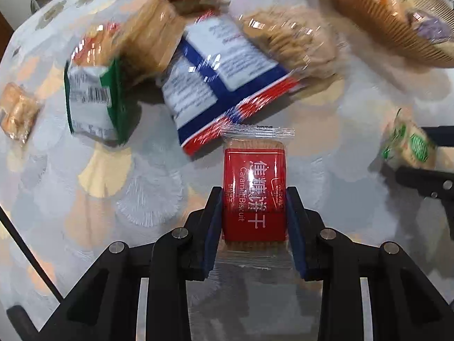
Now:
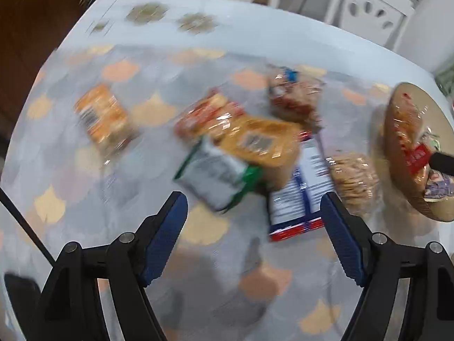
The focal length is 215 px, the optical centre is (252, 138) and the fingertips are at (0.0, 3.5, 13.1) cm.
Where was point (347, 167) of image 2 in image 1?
[267, 17]
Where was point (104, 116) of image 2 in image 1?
[10, 108]
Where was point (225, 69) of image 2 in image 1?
[114, 8]
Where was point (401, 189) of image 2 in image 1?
[382, 42]
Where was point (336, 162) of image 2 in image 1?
[247, 17]
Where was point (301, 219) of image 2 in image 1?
[218, 106]
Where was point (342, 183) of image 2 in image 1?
[268, 40]
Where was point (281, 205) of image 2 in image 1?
[178, 97]
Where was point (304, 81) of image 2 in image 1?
out of view
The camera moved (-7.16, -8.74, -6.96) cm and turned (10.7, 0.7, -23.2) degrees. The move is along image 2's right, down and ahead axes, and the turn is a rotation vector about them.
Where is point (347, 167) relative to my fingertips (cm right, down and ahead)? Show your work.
In image 1: (267, 17)
Lens distortion: too large to triangulate
Estimated depth: about 23.5 cm
Right of the camera: about 11.2 cm
Down from the camera: about 3.5 cm
Offset = (right, down, depth) - fingertips = (11.2, 3.5, 23.5) - (0.0, 3.5, 13.1) = (11.2, 0.0, 10.4) cm
Between the fingers? no
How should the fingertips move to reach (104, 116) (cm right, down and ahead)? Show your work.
In image 1: (10, 108)
Lens distortion: too large to triangulate
Estimated depth: about 19.0 cm
Right of the camera: about -15.9 cm
Down from the camera: about -2.3 cm
Offset = (right, down, depth) - fingertips = (-15.9, -2.3, 19.0) - (0.0, 3.5, 13.1) = (-15.9, -5.8, 5.9) cm
Between the fingers? no
